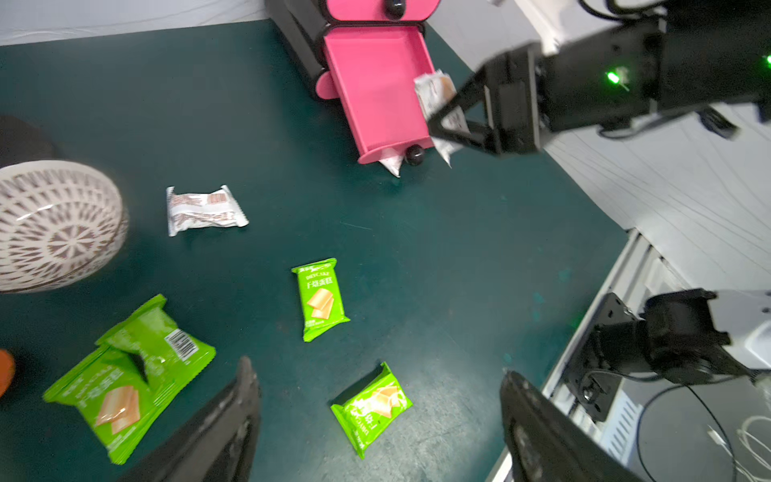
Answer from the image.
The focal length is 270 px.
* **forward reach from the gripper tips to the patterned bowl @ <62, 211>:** 7.1in
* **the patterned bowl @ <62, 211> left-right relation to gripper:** left
